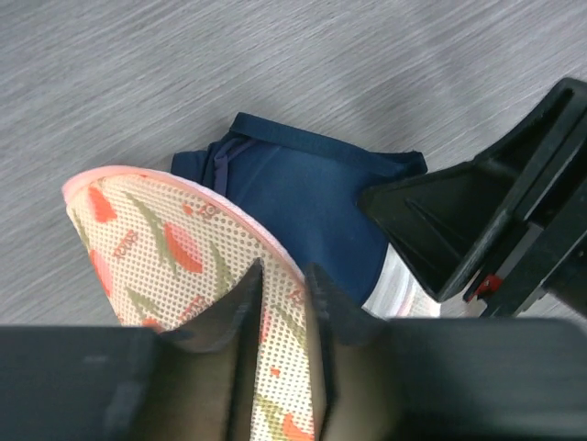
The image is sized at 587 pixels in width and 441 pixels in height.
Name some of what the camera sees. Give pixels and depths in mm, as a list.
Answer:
- navy bra (303,202): 218 mm
- lid (147,239): 173 mm

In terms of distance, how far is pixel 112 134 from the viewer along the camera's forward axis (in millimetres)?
241

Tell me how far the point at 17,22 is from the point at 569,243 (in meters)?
0.318

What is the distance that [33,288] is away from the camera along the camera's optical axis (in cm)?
24.3

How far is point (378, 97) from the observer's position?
264 mm

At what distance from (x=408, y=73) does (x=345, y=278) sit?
0.159 meters

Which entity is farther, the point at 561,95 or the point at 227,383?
the point at 561,95

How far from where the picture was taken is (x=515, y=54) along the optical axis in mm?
275

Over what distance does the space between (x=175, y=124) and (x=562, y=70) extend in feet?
0.987

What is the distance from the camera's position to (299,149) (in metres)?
0.210

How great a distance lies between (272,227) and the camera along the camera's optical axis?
219 mm

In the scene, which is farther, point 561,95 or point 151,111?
point 151,111

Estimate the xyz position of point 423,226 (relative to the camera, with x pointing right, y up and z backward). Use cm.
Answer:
(6.5, -0.2, -18.0)

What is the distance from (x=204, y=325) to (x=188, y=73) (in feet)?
0.694

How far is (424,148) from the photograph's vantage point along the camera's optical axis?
0.893 feet

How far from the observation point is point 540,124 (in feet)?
0.428

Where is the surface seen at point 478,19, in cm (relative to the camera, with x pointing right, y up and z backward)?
(13.9, 15.3, -26.9)

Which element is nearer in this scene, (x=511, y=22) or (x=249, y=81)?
(x=249, y=81)
